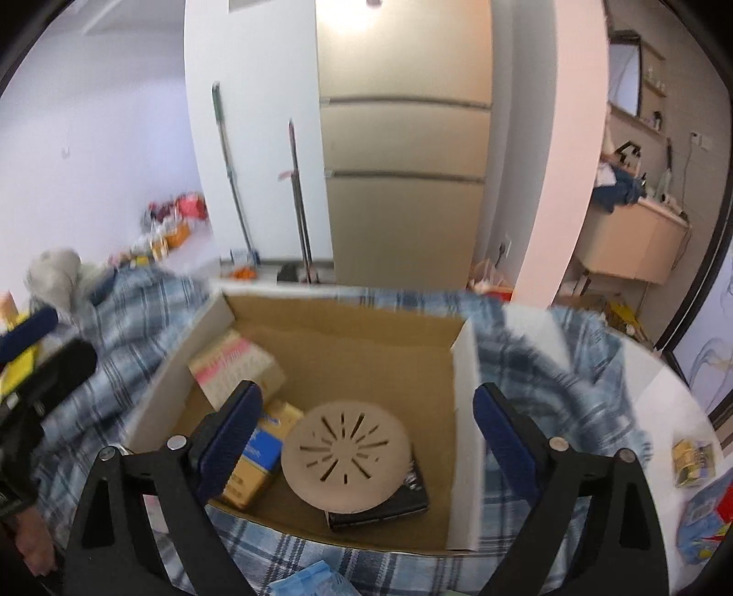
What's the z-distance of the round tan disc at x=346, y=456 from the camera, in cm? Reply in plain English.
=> The z-distance from the camera to the round tan disc at x=346, y=456 is 15.4 cm.
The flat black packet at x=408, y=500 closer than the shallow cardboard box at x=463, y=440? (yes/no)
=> Yes
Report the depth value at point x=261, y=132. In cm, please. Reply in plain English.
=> The distance from the camera to point x=261, y=132 comes out to 118.7 cm.
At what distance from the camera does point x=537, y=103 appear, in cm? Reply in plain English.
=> The z-distance from the camera to point x=537, y=103 is 71.6 cm.
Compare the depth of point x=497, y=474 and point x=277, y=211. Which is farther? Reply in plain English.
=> Out of point x=497, y=474 and point x=277, y=211, the one further from the camera is point x=277, y=211.
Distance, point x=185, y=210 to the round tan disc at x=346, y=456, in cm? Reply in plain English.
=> In the real scene, point x=185, y=210 and the round tan disc at x=346, y=456 are separated by 292.1 cm, point to point.
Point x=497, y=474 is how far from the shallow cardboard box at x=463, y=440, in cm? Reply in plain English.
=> The vector from the shallow cardboard box at x=463, y=440 to point x=497, y=474 has a length of 4.2 cm.
